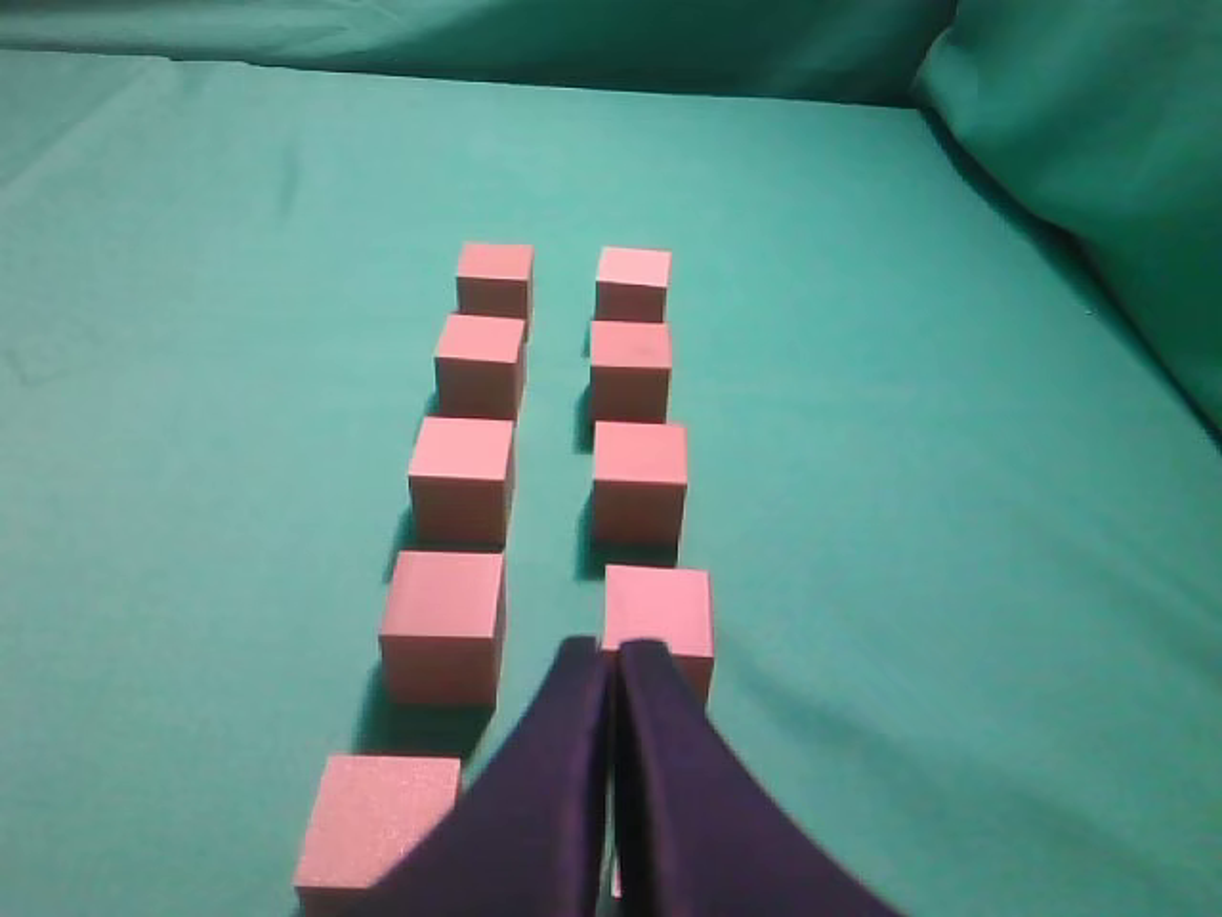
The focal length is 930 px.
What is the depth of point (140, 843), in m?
0.218
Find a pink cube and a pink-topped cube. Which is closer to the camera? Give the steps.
Pink cube: pixel (443, 621), depth ~ 23.9 cm
Pink-topped cube: pixel (482, 348), depth ~ 34.4 cm
Comparison: 23.9 < 34.4
Answer: pink cube
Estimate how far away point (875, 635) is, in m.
0.276
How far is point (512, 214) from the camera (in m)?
0.488
